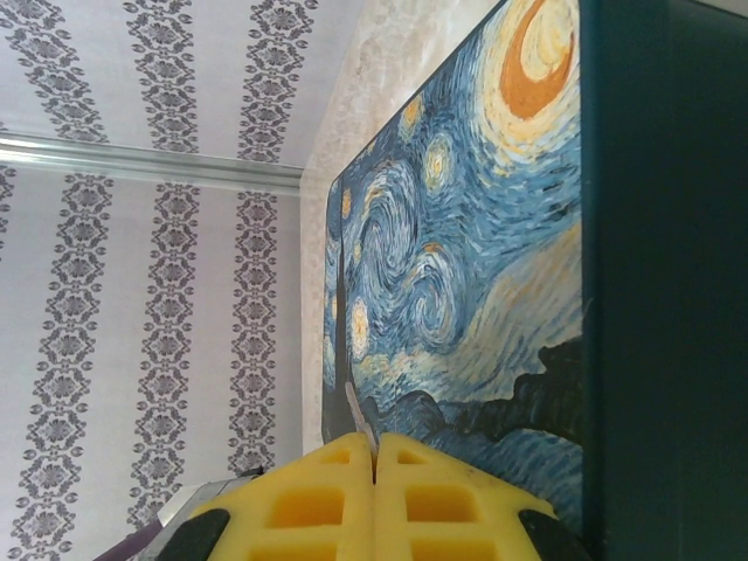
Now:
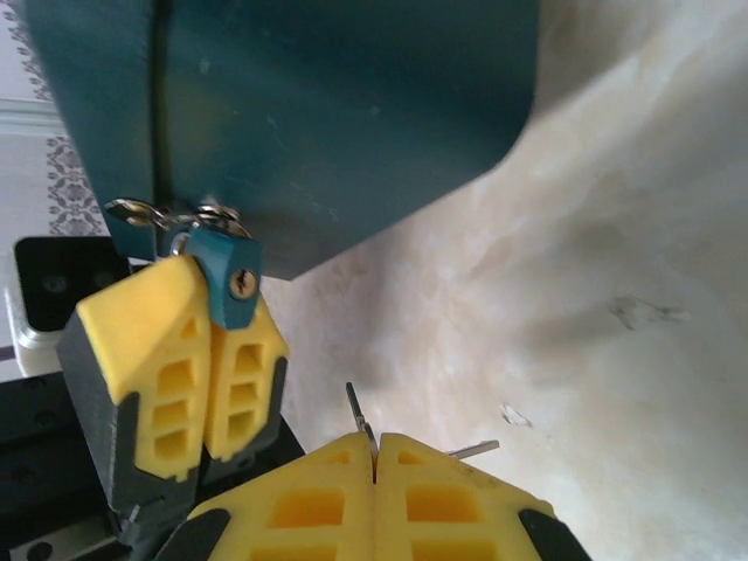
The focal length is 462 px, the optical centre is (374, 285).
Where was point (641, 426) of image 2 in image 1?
out of view
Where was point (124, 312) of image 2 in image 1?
out of view
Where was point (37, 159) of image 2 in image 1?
[146, 204]
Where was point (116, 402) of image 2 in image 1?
out of view
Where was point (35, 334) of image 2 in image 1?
out of view
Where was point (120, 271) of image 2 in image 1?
hidden
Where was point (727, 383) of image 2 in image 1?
out of view
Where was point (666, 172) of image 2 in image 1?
out of view
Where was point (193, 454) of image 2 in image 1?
out of view
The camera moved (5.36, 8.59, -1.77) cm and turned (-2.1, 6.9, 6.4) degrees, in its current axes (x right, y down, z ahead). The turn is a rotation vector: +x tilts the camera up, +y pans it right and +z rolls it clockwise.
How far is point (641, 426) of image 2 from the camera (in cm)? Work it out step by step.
Same point in image 1: out of view, so can't triangulate
Depth ≈ 9.8 cm
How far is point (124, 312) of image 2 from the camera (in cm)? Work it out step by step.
Same point in image 1: out of view, so can't triangulate
Depth ≈ 12.3 cm
